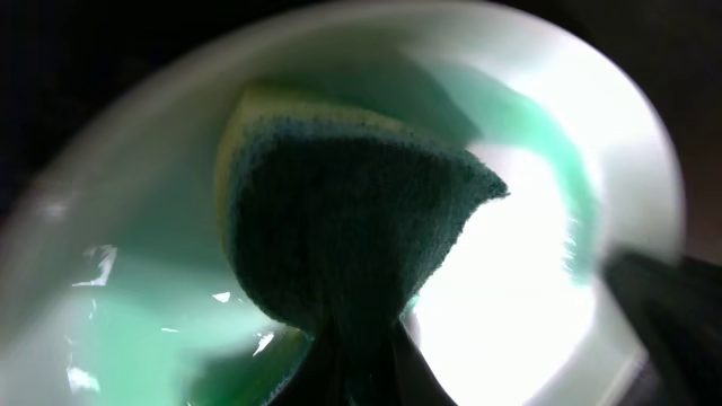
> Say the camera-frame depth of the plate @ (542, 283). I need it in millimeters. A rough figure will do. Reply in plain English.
The picture puts the plate @ (542, 283) at a depth of 128 millimetres.
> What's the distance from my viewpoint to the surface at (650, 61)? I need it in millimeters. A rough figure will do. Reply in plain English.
The estimated depth of the surface at (650, 61) from the camera is 112 millimetres.
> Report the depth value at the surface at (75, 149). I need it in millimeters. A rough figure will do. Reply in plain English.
The estimated depth of the surface at (75, 149) from the camera is 76 millimetres.
